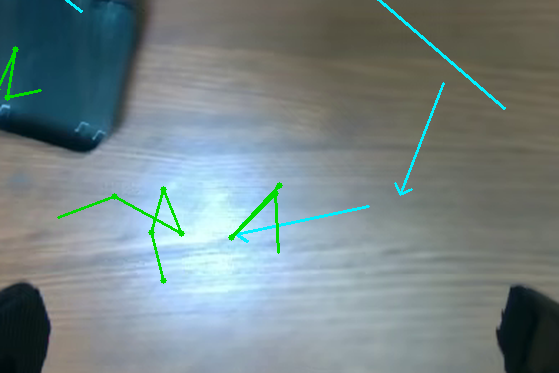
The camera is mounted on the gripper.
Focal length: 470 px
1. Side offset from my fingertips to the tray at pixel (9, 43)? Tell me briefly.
22.7 centimeters left, roughly.
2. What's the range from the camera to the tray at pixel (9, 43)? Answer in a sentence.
It's roughly 39.2 centimeters from the lens.
